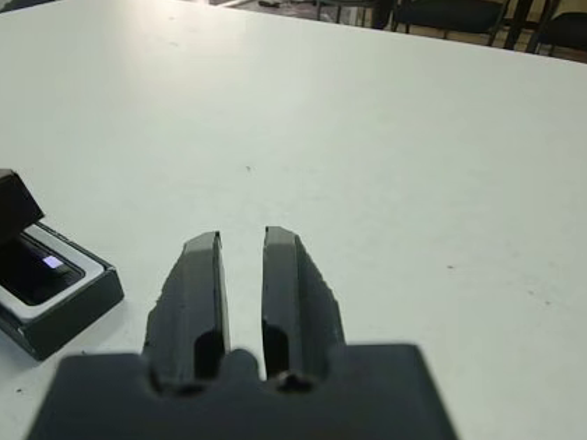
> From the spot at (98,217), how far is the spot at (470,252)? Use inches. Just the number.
8.8
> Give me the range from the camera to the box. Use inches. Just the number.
6.8
